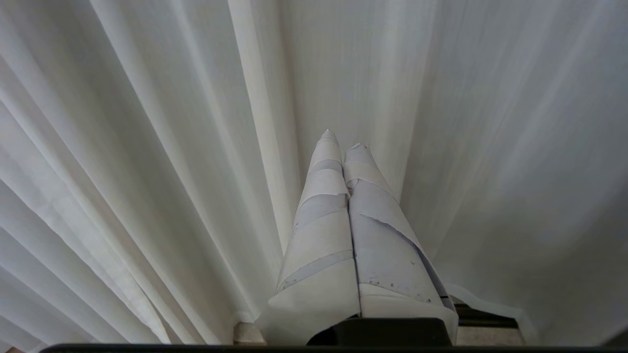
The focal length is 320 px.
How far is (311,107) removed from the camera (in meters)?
0.535

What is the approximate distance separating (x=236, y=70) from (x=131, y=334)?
27.78 inches

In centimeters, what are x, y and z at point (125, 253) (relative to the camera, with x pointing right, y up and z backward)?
(-36.7, -14.1, -61.3)

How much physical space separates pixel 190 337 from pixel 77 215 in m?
0.474

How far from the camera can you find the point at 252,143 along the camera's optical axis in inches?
22.97

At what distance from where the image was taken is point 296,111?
1.754 feet

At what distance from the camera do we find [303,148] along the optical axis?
0.577 m

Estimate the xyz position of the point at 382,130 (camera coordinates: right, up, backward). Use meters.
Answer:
(0.120, 0.089, -0.562)

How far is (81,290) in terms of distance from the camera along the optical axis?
681 millimetres

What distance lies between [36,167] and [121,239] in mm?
190

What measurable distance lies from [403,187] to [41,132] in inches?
24.13

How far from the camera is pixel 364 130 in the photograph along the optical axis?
567 mm

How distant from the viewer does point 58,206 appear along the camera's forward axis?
0.513 metres

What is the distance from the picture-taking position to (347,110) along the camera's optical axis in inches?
21.28

